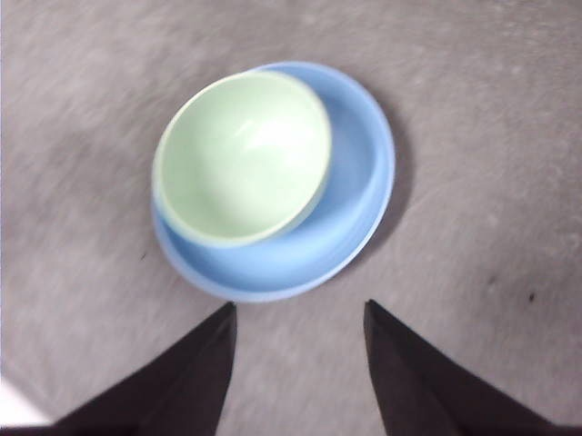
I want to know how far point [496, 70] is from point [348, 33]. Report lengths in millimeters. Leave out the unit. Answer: 130
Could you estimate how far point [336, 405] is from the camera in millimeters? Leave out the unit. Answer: 278
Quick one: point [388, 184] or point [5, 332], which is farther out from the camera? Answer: point [5, 332]
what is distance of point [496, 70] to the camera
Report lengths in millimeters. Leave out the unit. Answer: 312
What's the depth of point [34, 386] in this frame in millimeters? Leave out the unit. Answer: 359
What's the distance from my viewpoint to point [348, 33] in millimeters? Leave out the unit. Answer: 367
